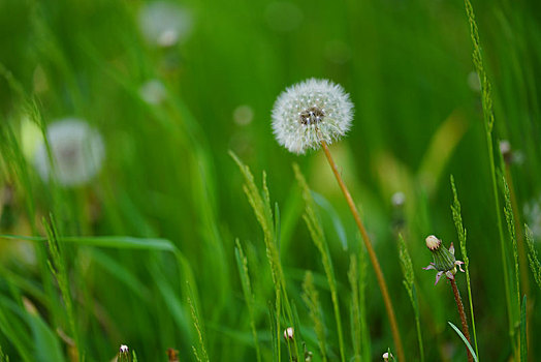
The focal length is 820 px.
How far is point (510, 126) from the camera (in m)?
0.607
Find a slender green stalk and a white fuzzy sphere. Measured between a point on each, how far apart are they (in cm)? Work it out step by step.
Slender green stalk: pixel (513, 240), depth ≈ 40.2 cm
White fuzzy sphere: pixel (311, 115), depth ≈ 45.3 cm
Gap across the image ≈ 11.6 cm
Depth gap = 45.3 - 40.2 = 5.1 cm
Straight-line distance = √(gap across the image² + depth gap²) = √(11.6² + 5.1²) = 12.7 cm
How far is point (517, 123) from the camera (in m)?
0.605
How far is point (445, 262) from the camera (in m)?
0.424
